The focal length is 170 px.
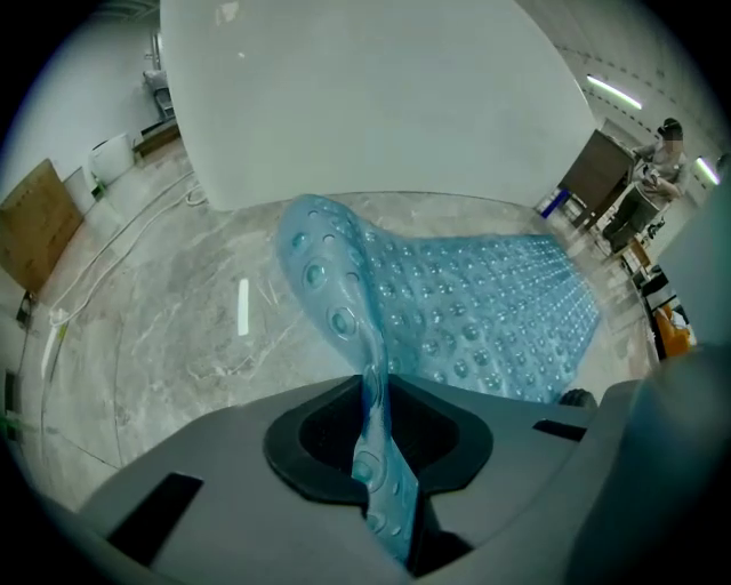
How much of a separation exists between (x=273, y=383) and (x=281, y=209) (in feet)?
1.12

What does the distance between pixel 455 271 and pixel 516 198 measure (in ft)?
2.14

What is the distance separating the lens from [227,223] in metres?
0.30

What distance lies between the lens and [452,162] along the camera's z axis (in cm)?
37.2

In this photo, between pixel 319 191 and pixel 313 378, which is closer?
pixel 313 378

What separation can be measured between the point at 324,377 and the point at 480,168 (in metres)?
0.66

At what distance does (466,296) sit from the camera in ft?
0.89

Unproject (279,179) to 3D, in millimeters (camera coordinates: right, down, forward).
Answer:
(-188, -242, 304)

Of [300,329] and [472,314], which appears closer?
[300,329]

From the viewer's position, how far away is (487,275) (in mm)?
315

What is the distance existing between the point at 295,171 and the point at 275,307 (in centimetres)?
28.6

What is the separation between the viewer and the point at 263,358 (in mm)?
197

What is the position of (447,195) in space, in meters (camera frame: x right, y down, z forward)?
(0.253, -0.312, 0.477)

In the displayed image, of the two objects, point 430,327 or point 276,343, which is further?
point 430,327

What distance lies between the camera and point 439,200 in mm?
452

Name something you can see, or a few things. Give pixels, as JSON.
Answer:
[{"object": "bath mat", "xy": [344, 310]}]

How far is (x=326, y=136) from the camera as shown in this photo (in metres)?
0.26

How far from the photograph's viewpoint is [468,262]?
0.33 meters
